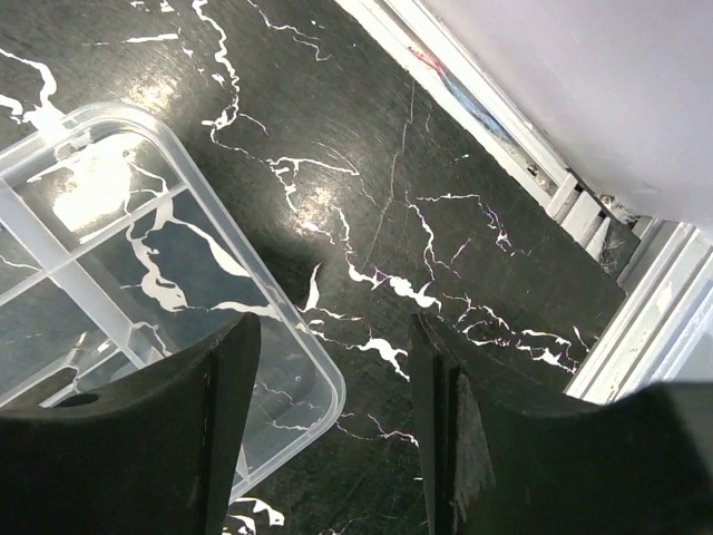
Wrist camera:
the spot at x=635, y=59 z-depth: 17.7 cm
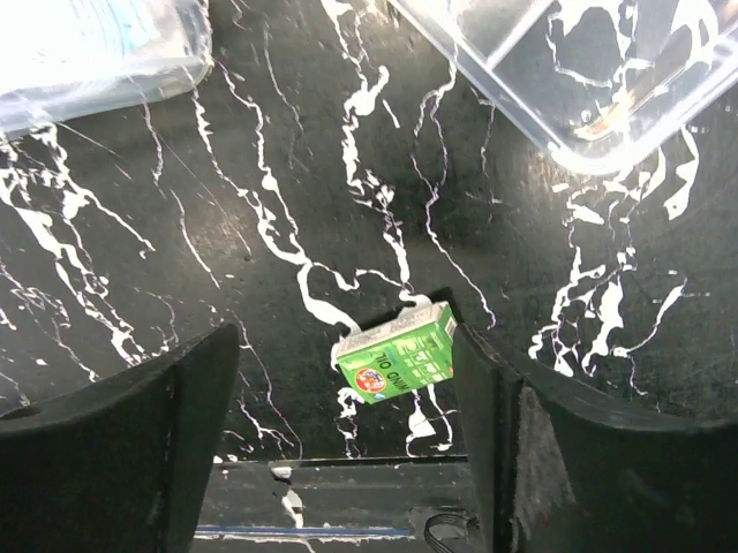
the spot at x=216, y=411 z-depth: 12.6 cm
